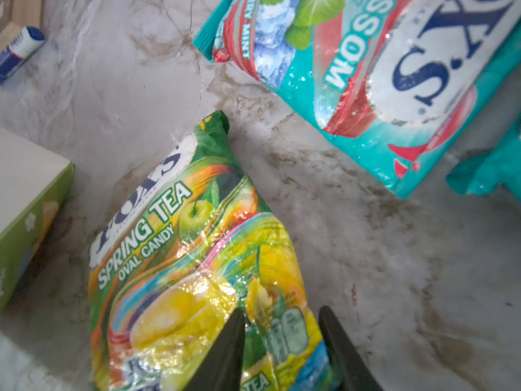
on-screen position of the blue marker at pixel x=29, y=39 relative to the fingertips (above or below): above
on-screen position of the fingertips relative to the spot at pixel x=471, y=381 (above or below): above
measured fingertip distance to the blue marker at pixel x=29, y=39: 441 millimeters
